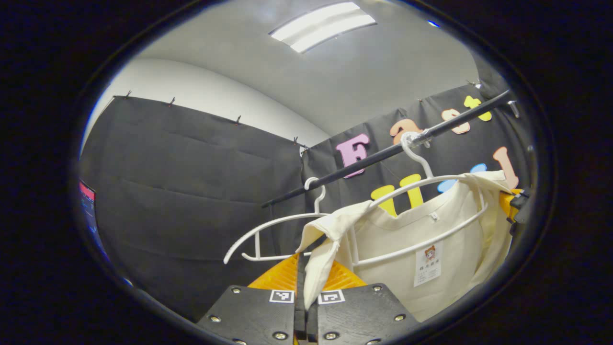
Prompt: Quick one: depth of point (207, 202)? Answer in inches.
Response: 28.4 in

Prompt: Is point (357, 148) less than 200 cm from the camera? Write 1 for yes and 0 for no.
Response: 1

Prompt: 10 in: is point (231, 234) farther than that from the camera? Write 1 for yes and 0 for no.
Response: 1

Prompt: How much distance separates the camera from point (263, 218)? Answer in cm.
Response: 91.8 cm

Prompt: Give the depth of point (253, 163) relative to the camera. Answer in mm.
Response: 1115 mm

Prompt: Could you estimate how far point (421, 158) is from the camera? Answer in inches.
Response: 7.4 in

